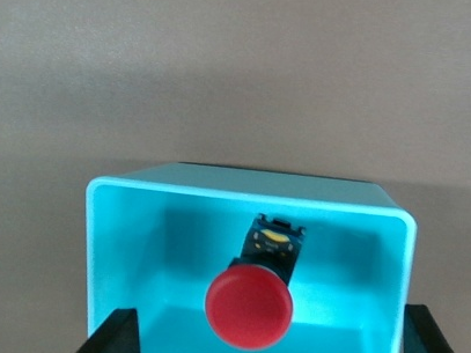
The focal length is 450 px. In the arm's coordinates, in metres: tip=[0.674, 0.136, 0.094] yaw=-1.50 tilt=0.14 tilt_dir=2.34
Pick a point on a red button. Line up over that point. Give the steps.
Red button: pixel (249, 307)
Spot straight below the gripper: (284, 281)
Offset right in the image ≈ -0.015 m
Offset up in the image ≈ -0.010 m
Image right, in the arm's axes = (cos(yaw), sin(yaw)) = (cos(-1.50), sin(-1.50)) = (0.071, -0.997)
Image up, in the arm's axes = (-sin(yaw), cos(yaw)) = (0.997, 0.071)
Move = offset right × image right + offset up × image up = -0.015 × (0.071, -0.997) + (-0.010) × (0.997, 0.071) = (-0.011, 0.014) m
New position = tip + move = (0.674, 0.136) + (-0.011, 0.014) = (0.663, 0.150) m
Distance to move = √((-0.011)² + 0.014²) = 0.018 m
Lined up already (within 0.02 m)? 0.018 < 0.02, so yes
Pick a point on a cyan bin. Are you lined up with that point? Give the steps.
Cyan bin: pixel (242, 190)
Spot straight below the gripper: (284, 281)
Offset right in the image ≈ -0.020 m
Offset up in the image ≈ 0.037 m
Image right, in the arm's axes = (cos(yaw), sin(yaw)) = (cos(-1.50), sin(-1.50)) = (0.071, -0.997)
Image up, in the arm's axes = (-sin(yaw), cos(yaw)) = (0.997, 0.071)
Move = offset right × image right + offset up × image up = -0.020 × (0.071, -0.997) + 0.037 × (0.997, 0.071) = (0.035, 0.023) m
New position = tip + move = (0.674, 0.136) + (0.035, 0.023) = (0.709, 0.159) m
Distance to move = √(0.035² + 0.023²) = 0.042 m
Lined up (within 0.02 m)? 0.042 ≥ 0.02, so no
